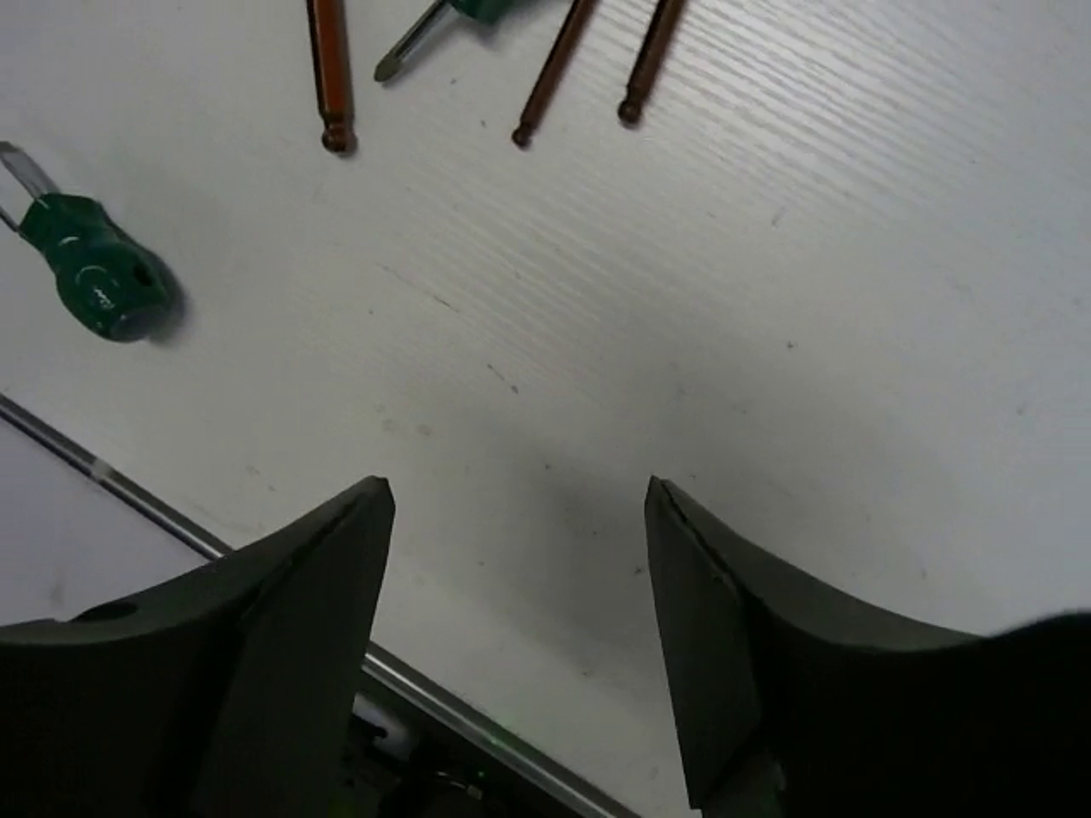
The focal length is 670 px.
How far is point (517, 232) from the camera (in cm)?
23.2
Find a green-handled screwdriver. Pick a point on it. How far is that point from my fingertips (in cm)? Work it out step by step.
Where the fingertips would meet: pixel (517, 493), depth ≈ 14.9 cm
Green-handled screwdriver: pixel (111, 282), depth ≈ 24.7 cm
Forward = object depth - fingertip depth = 24.7 - 14.9 = 9.8 cm
Right of the fingertips ≈ -15.6 cm
Down from the fingertips ≈ -6.8 cm
Straight-line distance = √(forward² + right² + down²) = √(9.8² + (-15.6)² + (-6.8)²) = 19.6 cm
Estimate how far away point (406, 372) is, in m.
0.26
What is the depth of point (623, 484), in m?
0.25
